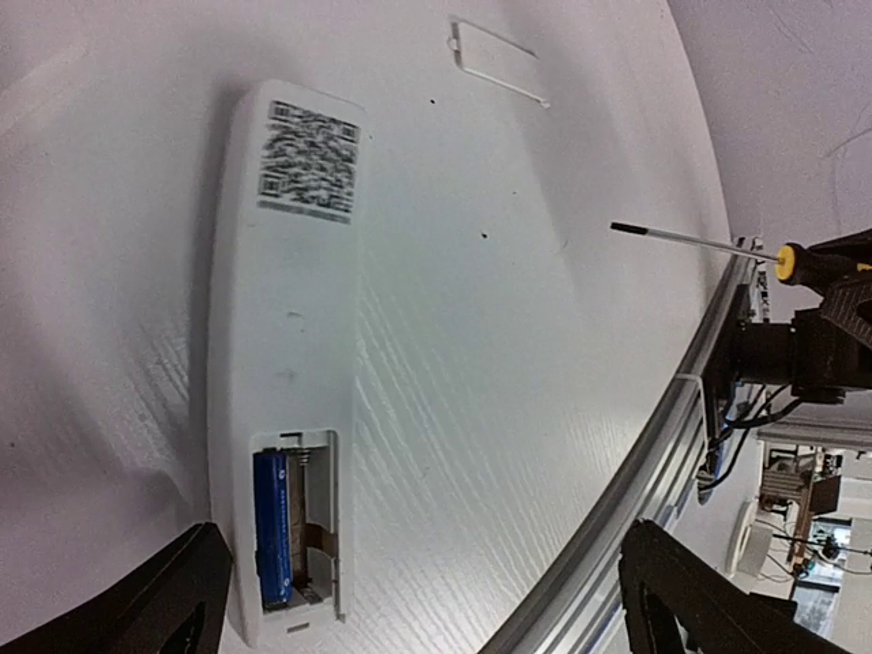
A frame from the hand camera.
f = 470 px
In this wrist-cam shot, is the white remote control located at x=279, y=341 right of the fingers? no
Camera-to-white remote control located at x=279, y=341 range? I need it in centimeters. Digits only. 10.6
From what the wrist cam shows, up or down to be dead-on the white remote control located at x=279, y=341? up
